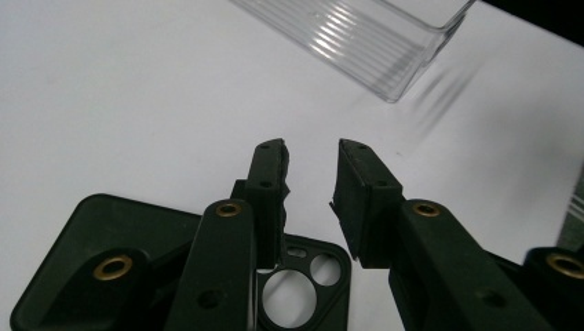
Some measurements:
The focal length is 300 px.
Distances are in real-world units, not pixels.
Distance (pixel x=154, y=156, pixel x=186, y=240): 2.6 inches.
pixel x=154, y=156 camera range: 7.6 inches.
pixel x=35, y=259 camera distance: 6.1 inches.
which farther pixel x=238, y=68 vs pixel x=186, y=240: Pixel x=238, y=68.
